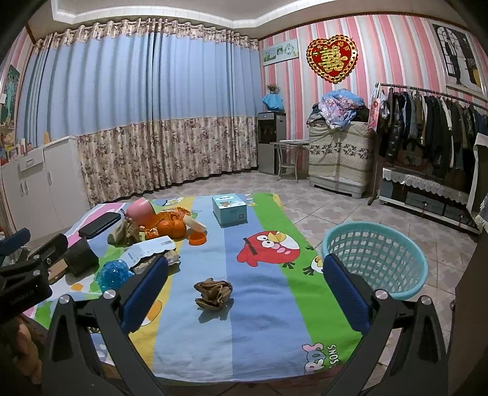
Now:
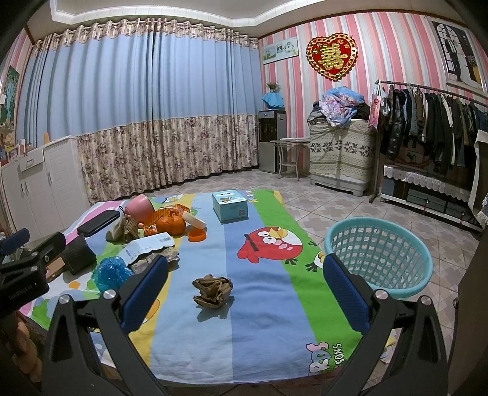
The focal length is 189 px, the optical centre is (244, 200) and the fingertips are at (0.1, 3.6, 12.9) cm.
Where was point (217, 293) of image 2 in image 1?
[218, 296]
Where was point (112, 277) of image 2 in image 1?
[115, 280]
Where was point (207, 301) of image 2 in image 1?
[208, 303]
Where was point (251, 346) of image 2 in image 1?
[249, 346]
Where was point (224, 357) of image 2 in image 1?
[223, 357]
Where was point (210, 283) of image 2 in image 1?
[211, 286]
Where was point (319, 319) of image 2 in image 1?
[314, 320]
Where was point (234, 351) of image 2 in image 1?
[233, 350]
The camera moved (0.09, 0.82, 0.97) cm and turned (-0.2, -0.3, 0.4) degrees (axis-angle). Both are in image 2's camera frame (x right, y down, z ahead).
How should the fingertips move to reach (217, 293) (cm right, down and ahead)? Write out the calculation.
In image 1: (218, 296)
Lens distortion: too large to triangulate
Estimated depth ~ 20.7 cm
Right of the camera ~ -3.3 cm
Down from the camera ~ 11.3 cm
Offset = (right, down, depth) - fingertips = (-3.3, 11.3, 20.7) - (0.1, 3.6, 12.9) = (-3.4, 7.7, 7.8) cm
If I closed now, would that point be between the fingertips? no
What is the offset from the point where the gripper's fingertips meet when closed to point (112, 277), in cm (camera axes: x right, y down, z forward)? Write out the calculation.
In image 1: (115, 280)
Lens distortion: too large to triangulate
Estimated depth ~ 20.9 cm
Right of the camera ~ -19.5 cm
Down from the camera ~ 11.4 cm
Offset = (right, down, depth) - fingertips = (-19.5, 11.4, 20.9) - (0.1, 3.6, 12.9) = (-19.6, 7.8, 8.0) cm
If I closed now, would that point be between the fingertips? no
